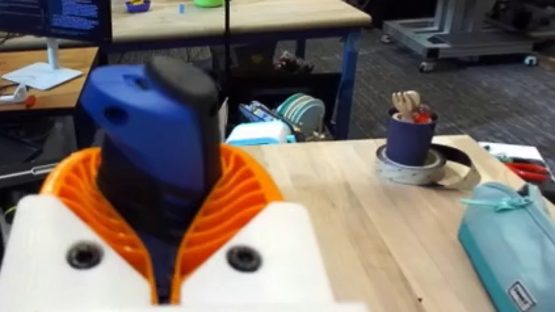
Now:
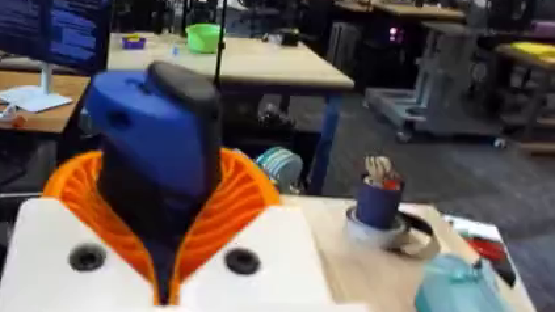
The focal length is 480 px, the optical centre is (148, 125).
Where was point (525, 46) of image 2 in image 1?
out of view
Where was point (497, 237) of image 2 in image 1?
[538, 157]
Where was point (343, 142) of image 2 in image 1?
[364, 80]
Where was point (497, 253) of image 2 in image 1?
[541, 174]
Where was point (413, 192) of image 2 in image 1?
[444, 120]
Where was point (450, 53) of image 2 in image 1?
out of view
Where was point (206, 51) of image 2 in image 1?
[213, 5]
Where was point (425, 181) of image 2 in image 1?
[455, 108]
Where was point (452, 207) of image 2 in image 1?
[486, 132]
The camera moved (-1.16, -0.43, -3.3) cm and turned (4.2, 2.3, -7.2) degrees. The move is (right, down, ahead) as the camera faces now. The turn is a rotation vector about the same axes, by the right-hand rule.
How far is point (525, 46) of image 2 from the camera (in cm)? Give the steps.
In image 1: out of view, so can't triangulate
Estimated depth: about 351.0 cm
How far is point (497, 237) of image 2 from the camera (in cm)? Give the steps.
In image 1: (538, 157)
Lens distortion: small
Without the rotation = (538, 157) rotated by (-4.2, -2.3, 7.2) degrees = (502, 238)
Disparity in x = 502 - 497 = 5 px, too small to triangulate
Estimated depth: about 123.8 cm
